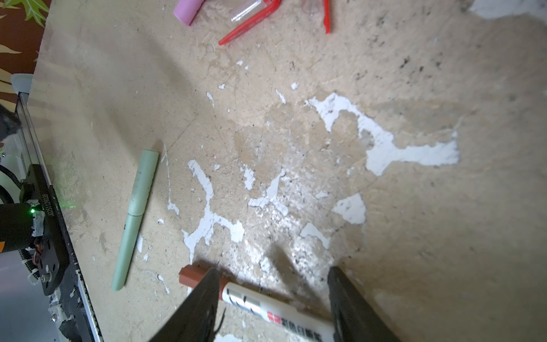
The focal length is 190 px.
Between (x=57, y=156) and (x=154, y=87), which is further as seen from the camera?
(x=57, y=156)

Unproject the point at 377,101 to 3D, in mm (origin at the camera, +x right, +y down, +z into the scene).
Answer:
(50, -31, 91)

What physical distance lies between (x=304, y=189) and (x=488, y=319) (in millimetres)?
83

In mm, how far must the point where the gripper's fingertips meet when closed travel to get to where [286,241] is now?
22

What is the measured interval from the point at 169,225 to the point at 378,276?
0.504 feet

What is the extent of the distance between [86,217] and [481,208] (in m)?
0.35

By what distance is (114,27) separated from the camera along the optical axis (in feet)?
0.72

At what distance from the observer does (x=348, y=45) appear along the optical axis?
0.10 metres

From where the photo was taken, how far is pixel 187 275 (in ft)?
0.44

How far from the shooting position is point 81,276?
24.3cm

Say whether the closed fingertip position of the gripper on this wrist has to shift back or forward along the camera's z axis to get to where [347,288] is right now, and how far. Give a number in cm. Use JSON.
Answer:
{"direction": "back", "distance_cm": 1.7}

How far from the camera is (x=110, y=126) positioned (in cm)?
21.5

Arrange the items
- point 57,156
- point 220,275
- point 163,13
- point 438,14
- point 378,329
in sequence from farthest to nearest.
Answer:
point 57,156 > point 163,13 > point 220,275 > point 438,14 > point 378,329

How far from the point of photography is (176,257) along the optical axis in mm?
156

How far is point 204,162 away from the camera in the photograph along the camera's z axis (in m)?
0.14

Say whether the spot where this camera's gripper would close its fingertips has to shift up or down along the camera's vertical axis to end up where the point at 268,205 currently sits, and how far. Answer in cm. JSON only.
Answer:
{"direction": "up", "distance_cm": 3.1}

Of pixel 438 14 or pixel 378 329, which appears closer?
pixel 378 329

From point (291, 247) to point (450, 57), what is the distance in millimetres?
109

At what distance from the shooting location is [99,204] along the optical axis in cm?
22.3

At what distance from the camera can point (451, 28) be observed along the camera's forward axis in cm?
7.9

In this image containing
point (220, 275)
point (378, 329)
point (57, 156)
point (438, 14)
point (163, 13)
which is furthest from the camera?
point (57, 156)

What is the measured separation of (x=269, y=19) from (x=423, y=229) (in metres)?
0.14

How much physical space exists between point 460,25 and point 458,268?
0.09 metres

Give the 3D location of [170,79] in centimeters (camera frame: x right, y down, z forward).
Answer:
(-8.8, -7.4, 16.7)

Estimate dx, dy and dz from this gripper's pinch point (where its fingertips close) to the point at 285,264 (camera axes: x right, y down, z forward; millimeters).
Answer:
(7, 0, 16)

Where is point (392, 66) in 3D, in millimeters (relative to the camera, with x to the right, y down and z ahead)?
(56, -45, 89)

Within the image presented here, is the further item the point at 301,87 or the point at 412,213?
the point at 301,87
